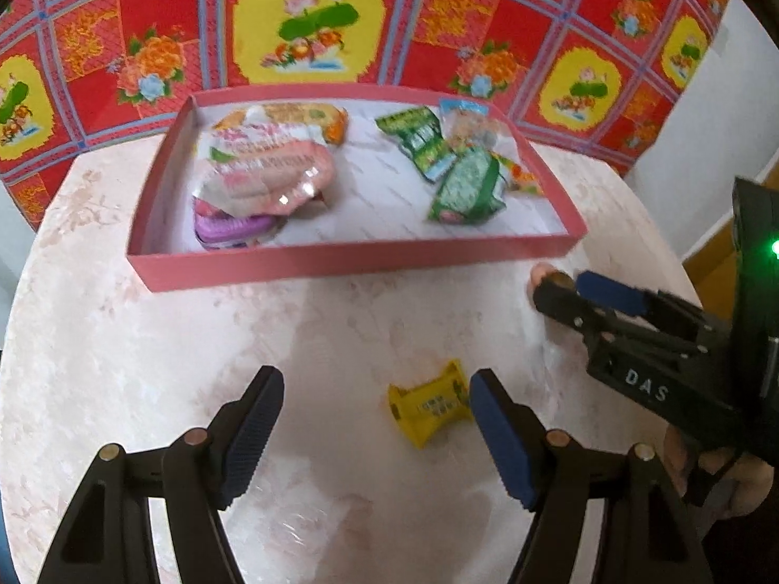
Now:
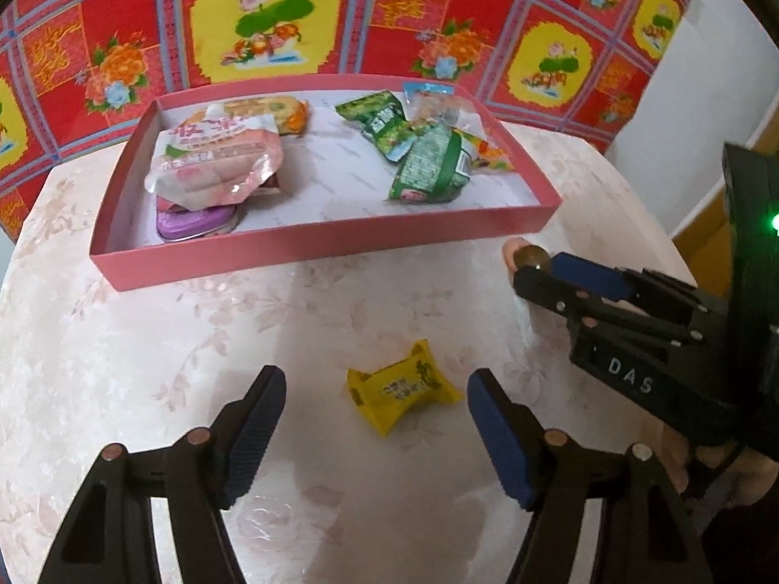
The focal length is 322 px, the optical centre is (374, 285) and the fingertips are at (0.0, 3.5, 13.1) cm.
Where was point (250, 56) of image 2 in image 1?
[291, 60]
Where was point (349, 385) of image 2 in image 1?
[389, 400]
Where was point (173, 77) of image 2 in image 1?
[211, 74]
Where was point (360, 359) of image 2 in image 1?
[397, 375]
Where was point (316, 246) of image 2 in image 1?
[357, 263]
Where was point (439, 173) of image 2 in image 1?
[477, 197]
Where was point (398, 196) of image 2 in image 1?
[436, 217]
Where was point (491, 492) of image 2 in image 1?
[502, 497]
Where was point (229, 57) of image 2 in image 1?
[269, 59]
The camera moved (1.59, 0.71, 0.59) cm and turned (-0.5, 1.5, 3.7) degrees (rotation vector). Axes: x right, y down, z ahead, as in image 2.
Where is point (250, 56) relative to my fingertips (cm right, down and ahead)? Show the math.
In image 1: (291, 60)
Lens distortion: too large to triangulate
Estimated depth ≈ 19.6 cm
Right of the camera ≈ -9.9 cm
Down from the camera ≈ -18.4 cm
Offset = (right, down, depth) − fingertips = (-9.9, -18.4, 19.6) − (0.0, 3.5, 13.1) = (-9.9, -21.9, 6.5) cm
Would closing now pinch that exact spot? no
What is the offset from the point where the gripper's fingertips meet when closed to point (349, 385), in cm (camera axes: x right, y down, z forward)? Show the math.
In image 1: (389, 400)
Lens distortion: small
Corrected for the turn = (389, 400) rotated by (0.5, -1.5, -3.7) degrees = (388, 396)
Parallax in x = 388 − 349 = 39 px
Pixels from centre = 388 − 374 = 14 px
Depth = (focal length × move right − pixels from centre × move ahead) / parallax = (322 × 1.59 − 14 × 0.59) / 39 = (511.98 − 8.26) / 39 = 503.72 / 39 = 12.9 cm
Right of the camera = (x − centre x) × depth / focal length = (349 − 374) × 12.9 / 322 = -1.0 cm
Down from the camera = (y − centre y) × depth / focal length = (385 − 285) × 12.9 / 322 = 4.0 cm
Offset = (right, down, depth) − fingertips = (-1.0, 4.0, 12.9) − (0.0, 3.5, 13.1) = (-1.0, 0.5, -0.2) cm
Would closing now pinch that exact spot? yes
